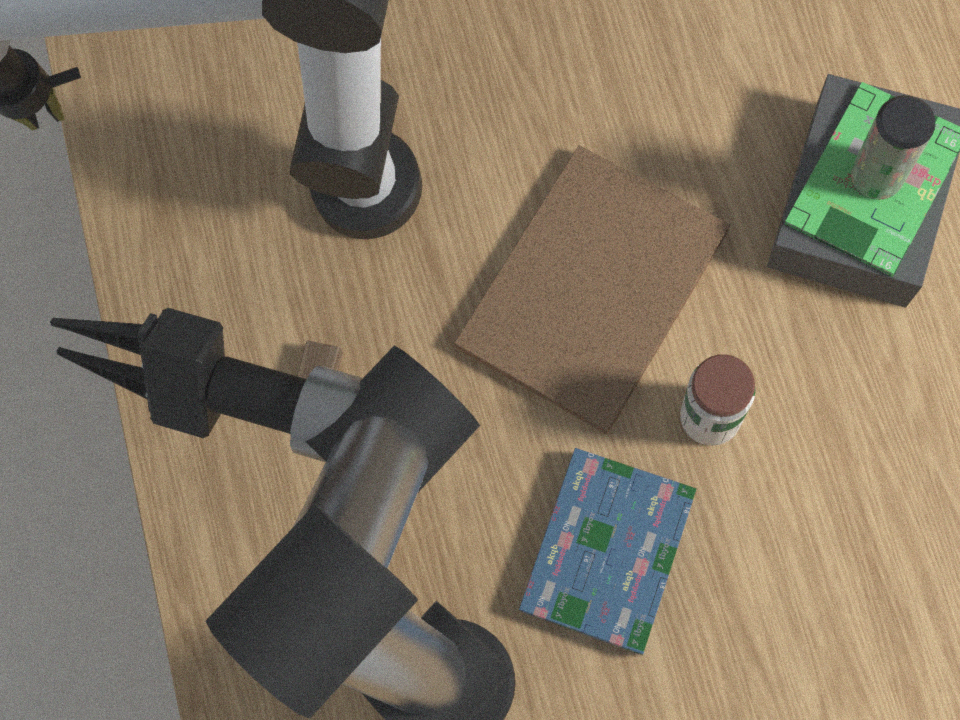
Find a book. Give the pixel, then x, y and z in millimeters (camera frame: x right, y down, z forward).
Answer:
[860, 215], at (382, -145, 1323)

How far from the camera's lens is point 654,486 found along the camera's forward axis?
4.349 ft

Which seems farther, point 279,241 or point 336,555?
point 279,241

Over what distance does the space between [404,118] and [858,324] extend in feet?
1.785

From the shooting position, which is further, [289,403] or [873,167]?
[873,167]

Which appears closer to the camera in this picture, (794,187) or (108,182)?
(794,187)

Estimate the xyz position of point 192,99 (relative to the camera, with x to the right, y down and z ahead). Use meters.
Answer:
(-0.329, -0.298, 1.510)

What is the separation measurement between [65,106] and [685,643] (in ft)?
3.006

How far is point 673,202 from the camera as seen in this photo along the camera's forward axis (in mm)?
1406

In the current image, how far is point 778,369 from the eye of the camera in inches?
54.08

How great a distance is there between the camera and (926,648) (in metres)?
1.291

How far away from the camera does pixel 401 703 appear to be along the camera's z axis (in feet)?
3.389

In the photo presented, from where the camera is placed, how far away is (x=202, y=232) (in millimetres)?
1467

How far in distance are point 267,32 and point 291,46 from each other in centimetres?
3.5

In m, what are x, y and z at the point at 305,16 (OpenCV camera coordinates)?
(-0.130, -0.256, 0.985)

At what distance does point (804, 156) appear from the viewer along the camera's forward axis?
1.354 m

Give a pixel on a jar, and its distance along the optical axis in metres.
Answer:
(717,399), 1.223 metres

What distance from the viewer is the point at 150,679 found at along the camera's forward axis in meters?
2.212

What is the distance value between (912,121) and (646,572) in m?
0.496
